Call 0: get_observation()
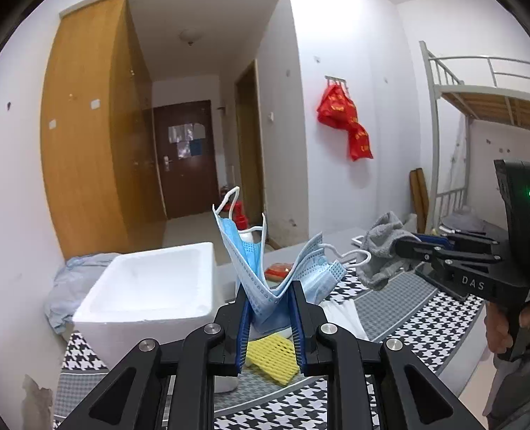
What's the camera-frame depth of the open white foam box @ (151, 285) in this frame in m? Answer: 0.32 metres
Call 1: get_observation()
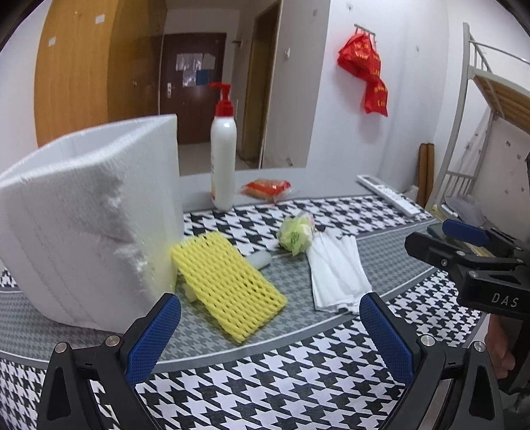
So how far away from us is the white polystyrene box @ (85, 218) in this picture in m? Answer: 0.09 metres
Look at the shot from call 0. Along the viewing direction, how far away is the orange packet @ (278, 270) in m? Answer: 0.49 metres
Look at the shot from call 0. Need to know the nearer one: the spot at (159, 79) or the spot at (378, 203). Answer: the spot at (378, 203)
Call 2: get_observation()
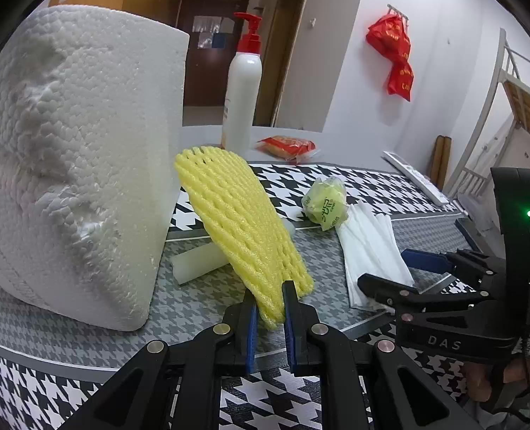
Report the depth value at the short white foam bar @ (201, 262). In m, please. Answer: 0.15 metres
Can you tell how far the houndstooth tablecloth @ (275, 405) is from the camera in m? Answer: 0.09 metres
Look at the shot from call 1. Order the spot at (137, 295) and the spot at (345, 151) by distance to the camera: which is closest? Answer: the spot at (137, 295)
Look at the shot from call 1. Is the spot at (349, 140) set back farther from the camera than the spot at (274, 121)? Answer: no
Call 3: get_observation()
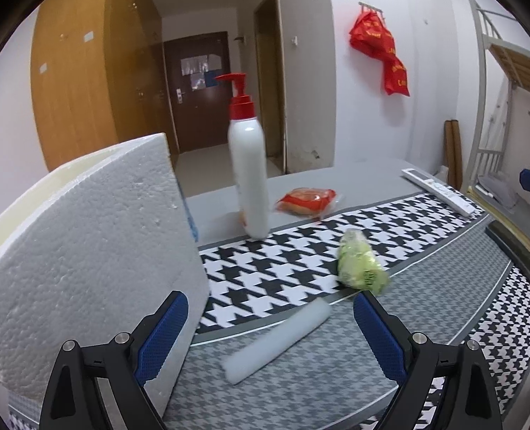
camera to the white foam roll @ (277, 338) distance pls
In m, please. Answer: 0.16 metres
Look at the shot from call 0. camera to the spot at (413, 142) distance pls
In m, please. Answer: 1.85 metres
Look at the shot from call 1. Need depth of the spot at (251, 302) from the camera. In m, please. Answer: 0.19 metres
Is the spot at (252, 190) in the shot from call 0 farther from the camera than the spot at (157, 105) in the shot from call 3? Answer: yes
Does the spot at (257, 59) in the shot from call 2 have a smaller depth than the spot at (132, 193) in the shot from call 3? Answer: no
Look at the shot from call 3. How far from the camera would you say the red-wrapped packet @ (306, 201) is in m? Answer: 0.31 metres
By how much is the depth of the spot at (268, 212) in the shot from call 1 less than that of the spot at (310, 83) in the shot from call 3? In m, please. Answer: 0.95 metres
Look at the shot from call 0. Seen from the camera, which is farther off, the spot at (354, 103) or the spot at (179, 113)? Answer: the spot at (179, 113)
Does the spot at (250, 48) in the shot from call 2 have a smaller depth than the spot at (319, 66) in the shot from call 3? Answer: yes
